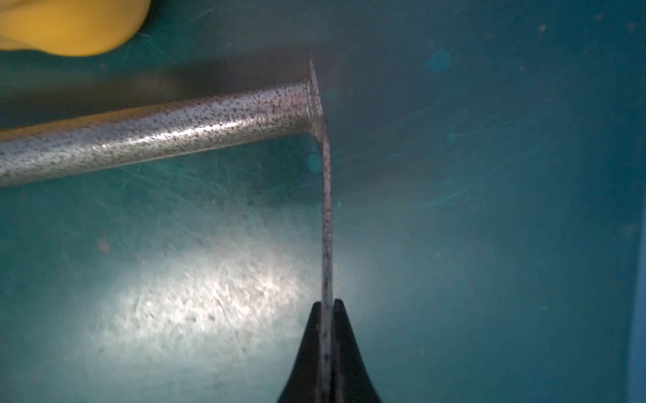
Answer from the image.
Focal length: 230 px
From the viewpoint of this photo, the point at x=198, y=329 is 15.8 centimeters away.
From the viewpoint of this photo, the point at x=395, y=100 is 16.8 centimeters away.
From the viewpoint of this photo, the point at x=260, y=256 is 16.1 centimeters away.
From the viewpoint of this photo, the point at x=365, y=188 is 17.0 centimeters away.
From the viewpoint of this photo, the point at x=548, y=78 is 19.2 centimeters away.
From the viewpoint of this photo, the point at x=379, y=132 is 16.8 centimeters away.
